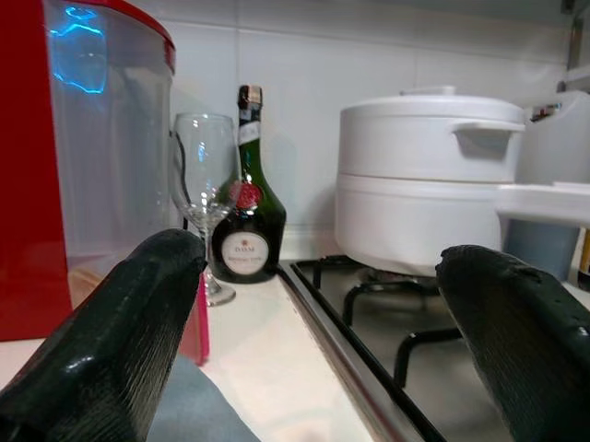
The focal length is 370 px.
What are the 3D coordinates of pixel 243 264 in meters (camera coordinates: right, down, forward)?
(-0.063, 0.059, 0.466)

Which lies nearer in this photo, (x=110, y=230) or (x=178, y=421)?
(x=178, y=421)

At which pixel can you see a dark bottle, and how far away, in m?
(246, 197), 0.461 m

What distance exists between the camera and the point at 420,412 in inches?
8.77

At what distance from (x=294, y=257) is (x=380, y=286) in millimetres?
225

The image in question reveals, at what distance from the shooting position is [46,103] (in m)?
0.282

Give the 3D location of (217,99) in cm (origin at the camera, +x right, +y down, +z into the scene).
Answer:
(-11.3, -17.3, 54.3)

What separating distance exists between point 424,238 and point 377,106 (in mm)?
137

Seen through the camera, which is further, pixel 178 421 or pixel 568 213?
pixel 568 213

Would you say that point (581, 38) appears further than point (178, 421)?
Yes

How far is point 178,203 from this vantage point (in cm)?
40.2

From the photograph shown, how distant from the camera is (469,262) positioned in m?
0.087

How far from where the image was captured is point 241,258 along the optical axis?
463 mm

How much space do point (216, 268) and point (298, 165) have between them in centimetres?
21.0

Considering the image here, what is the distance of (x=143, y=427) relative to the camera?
0.069m

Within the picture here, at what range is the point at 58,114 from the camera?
0.940 ft

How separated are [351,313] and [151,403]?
0.294 meters

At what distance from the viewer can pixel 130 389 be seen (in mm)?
61
